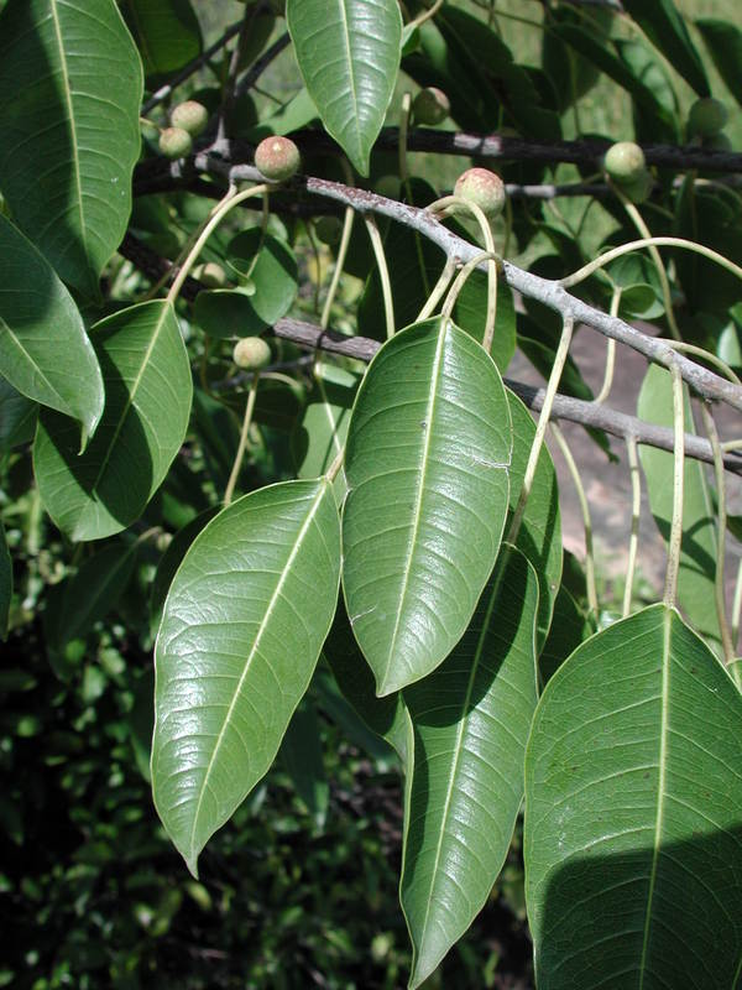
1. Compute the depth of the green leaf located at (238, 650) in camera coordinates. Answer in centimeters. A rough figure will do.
35 centimeters
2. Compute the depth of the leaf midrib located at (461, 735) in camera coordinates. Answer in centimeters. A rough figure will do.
35 centimeters
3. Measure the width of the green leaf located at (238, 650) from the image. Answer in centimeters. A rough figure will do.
4 centimeters
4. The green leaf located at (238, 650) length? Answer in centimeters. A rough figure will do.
9 centimeters
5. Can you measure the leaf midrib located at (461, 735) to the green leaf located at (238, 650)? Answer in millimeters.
57 millimeters
